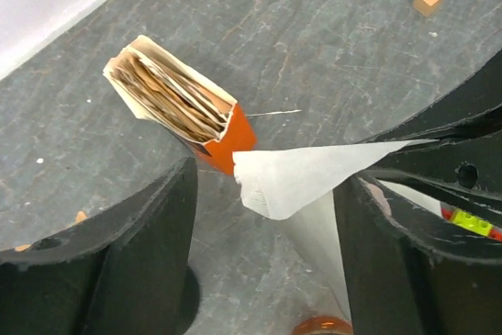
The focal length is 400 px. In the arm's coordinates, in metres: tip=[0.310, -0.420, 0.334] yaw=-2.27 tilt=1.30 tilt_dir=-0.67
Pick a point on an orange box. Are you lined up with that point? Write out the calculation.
Orange box: pixel (237, 139)
Spot straight below the gripper: (296, 248)
Error right in the image ≈ -0.055 m
Error up in the image ≈ 0.100 m
Image right, in the arm's axes = (cos(yaw), sin(yaw)) = (cos(-2.27), sin(-2.27)) = (-0.644, -0.765)
Image up, in the arm's axes = (-sin(yaw), cos(yaw)) = (0.765, -0.644)
Move = error right · image right + error up · image up = -0.055 · (-0.644, -0.765) + 0.100 · (0.765, -0.644) = (0.112, -0.022) m
Goal = tip + move = (0.310, -0.420) + (0.112, -0.022) = (0.422, -0.442) m
Distance to move = √(0.112² + (-0.022)²) = 0.114 m
Lined up (within 0.02 m)? 0.114 ≥ 0.02, so no
